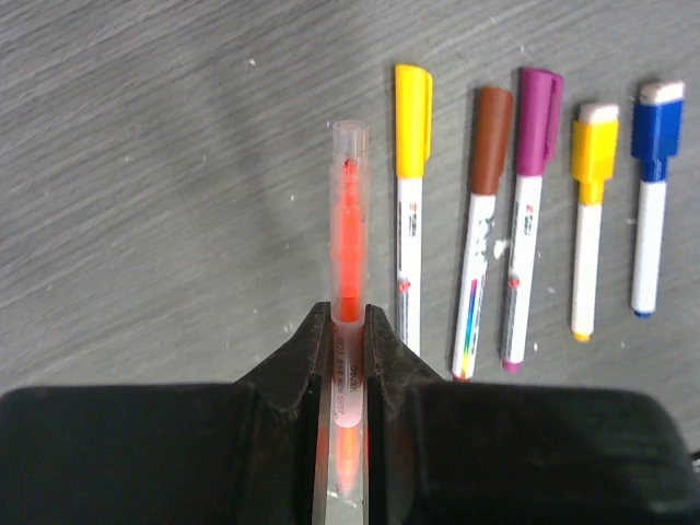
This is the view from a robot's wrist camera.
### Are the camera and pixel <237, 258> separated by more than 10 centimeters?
Yep

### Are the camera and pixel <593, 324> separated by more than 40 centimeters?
Nope

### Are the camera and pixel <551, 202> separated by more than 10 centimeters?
Yep

